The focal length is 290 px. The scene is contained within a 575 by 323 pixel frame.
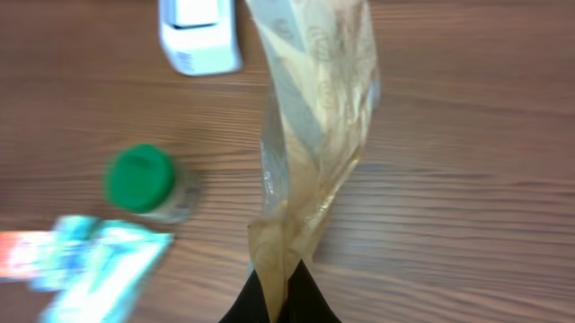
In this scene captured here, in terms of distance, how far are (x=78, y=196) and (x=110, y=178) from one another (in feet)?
0.45

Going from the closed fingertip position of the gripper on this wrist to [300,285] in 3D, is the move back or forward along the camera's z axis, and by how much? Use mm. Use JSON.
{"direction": "back", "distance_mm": 26}

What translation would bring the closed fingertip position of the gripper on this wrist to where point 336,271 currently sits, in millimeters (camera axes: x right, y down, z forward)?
(53, 79, 202)

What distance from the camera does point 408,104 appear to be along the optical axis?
0.35 metres

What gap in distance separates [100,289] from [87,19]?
1.474 ft

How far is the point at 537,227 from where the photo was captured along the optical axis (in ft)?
0.94

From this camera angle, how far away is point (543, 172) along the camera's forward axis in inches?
11.94

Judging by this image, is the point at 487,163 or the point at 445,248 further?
the point at 487,163

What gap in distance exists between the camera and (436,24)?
39.0cm

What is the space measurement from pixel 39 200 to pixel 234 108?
11.00 inches

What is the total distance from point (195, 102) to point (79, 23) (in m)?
0.29

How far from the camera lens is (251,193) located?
1.113 feet

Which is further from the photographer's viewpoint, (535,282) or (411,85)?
(411,85)

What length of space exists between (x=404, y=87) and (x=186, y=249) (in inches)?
12.78

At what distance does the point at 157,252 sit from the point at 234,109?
0.638 feet

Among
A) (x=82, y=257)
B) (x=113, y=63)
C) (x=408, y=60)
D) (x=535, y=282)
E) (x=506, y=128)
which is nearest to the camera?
(x=535, y=282)

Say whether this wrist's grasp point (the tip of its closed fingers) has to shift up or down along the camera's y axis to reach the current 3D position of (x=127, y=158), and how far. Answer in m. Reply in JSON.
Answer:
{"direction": "up", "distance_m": 0.037}

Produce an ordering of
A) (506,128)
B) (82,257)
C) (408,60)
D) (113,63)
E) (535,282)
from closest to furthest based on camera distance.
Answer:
(535,282), (82,257), (506,128), (408,60), (113,63)

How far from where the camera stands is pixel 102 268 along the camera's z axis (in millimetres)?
300

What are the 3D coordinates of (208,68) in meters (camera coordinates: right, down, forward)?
(-0.104, -0.125, 0.397)

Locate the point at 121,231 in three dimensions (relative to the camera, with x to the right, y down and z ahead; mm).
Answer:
(-180, 78, 319)

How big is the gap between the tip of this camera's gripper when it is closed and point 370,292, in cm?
22.9

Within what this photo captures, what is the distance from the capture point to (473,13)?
387 mm

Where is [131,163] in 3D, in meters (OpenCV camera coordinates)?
(-0.147, 0.003, 0.278)

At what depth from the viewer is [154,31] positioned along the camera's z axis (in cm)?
46.1

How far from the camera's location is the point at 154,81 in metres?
0.42

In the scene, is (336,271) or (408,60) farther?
(408,60)
